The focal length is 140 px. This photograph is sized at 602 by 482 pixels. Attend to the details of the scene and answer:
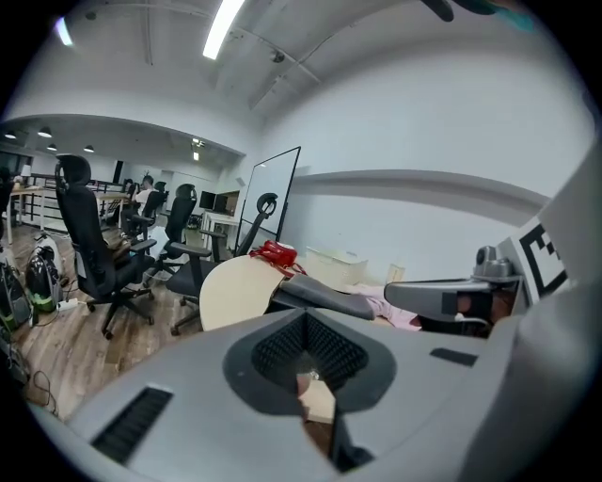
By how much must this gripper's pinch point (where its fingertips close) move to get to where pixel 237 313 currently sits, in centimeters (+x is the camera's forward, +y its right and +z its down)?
(20.8, -17.2, 13.0)

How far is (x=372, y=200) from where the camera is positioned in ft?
3.317

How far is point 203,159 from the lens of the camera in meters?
3.696

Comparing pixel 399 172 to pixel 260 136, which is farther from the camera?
pixel 260 136

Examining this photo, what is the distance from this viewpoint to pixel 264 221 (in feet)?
5.068

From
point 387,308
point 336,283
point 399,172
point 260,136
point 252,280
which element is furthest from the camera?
point 260,136

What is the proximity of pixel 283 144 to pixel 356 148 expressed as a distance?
131.5cm

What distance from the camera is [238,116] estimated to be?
2228 mm

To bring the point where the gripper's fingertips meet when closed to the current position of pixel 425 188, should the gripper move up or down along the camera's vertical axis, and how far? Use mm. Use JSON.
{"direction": "up", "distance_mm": 393}

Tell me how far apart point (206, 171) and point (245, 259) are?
4.885 metres

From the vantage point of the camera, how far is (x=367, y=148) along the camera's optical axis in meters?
0.909

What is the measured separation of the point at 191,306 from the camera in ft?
3.632

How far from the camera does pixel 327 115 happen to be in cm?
123.8

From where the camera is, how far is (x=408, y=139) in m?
0.680

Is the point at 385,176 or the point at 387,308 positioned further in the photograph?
the point at 385,176

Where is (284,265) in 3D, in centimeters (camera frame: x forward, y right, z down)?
(73.0, -9.4, 13.2)

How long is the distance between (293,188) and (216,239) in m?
1.115

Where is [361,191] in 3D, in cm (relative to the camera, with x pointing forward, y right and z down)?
(108.1, 48.7, -40.5)

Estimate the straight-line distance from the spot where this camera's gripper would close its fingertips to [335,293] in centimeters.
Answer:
30.5

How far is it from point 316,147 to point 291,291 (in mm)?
1485

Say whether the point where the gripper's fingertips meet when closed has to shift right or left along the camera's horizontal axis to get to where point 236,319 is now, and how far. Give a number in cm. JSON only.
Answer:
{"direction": "left", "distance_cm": 16.5}

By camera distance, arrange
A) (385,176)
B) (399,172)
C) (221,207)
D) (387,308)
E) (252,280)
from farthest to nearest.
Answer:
(221,207)
(385,176)
(399,172)
(252,280)
(387,308)

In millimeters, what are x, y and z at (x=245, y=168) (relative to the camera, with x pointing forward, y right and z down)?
(2622, -1184, -1504)

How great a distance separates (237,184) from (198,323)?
3002mm

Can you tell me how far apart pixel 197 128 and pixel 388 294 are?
340.9 cm

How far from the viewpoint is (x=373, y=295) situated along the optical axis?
44.5cm

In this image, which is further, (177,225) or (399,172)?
(177,225)
